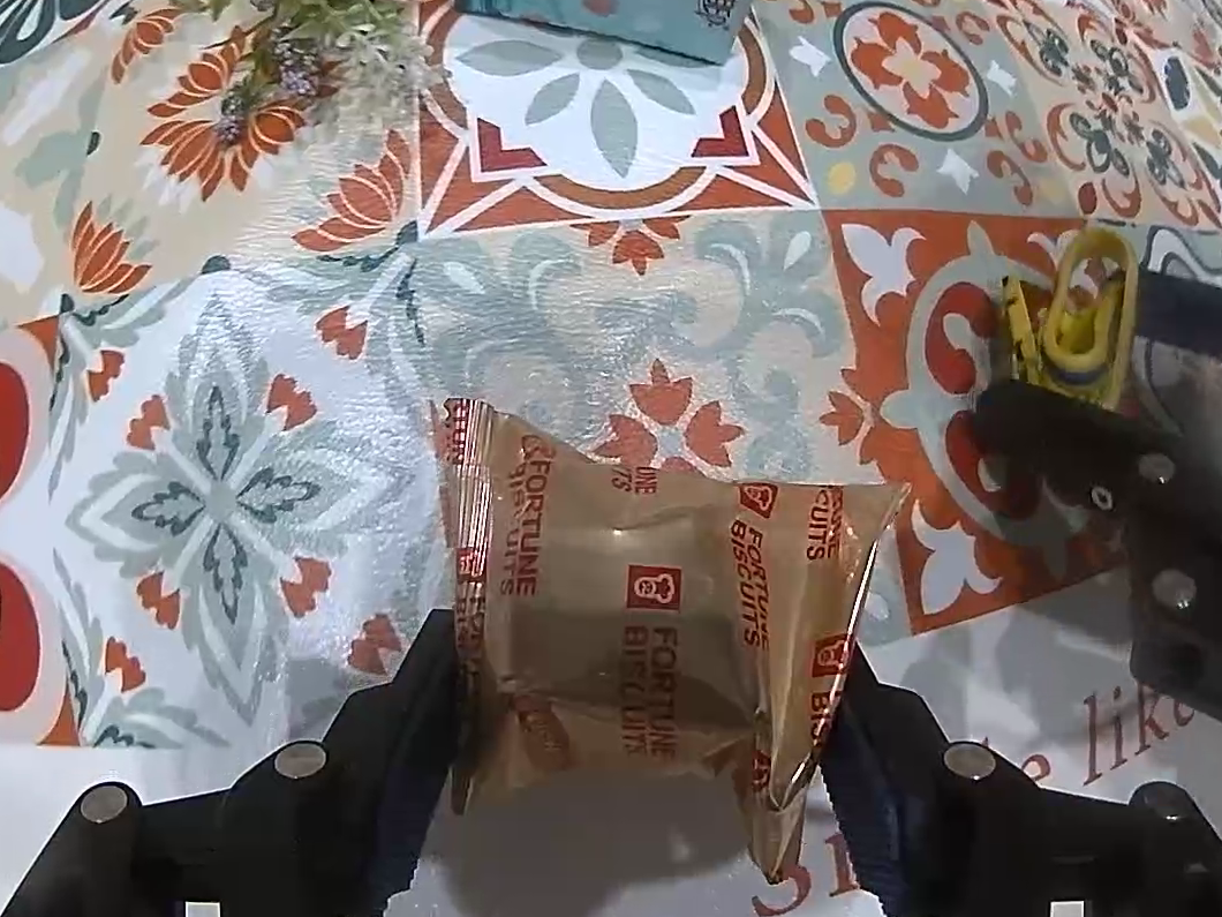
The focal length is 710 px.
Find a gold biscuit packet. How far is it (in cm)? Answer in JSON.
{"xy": [638, 617], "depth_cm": 8.9}
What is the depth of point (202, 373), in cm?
13.0
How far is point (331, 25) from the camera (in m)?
0.126
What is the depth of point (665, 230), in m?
0.151
